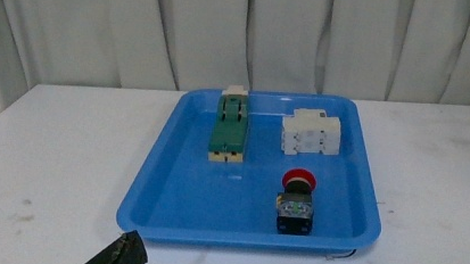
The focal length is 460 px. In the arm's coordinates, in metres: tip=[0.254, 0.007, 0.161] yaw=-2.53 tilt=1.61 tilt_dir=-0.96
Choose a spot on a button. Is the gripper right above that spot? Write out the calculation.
Button: at (297, 201)
Spot straight below the gripper: below the picture
Error right in the picture: about 0.018 m
Error up in the picture: about 0.305 m
Picture right, in the arm's axes = (cos(yaw), sin(yaw)) = (cos(-2.53), sin(-2.53)) = (-0.819, -0.574)
Picture up, in the arm's axes = (-sin(yaw), cos(yaw)) = (0.574, -0.819)
Move = error right * picture right + error up * picture up = 0.018 * (-0.819, -0.574) + 0.305 * (0.574, -0.819) = (0.160, -0.260) m
New position = tip + move = (0.254, 0.007) + (0.160, -0.260) = (0.414, -0.253) m
Distance to move = sqrt(0.160^2 + (-0.260)^2) = 0.305 m
Lined up (within 0.02 m)? 0.305 >= 0.02, so no
